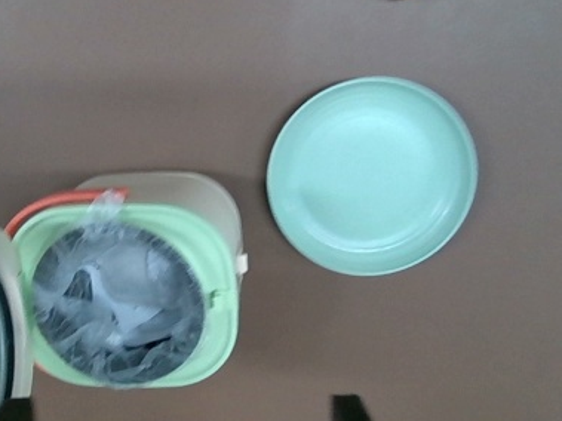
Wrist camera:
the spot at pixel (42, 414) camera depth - 68.4 centimeters.
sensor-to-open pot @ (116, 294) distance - 42.9 centimeters.
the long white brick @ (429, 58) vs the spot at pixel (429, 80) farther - Not in view.
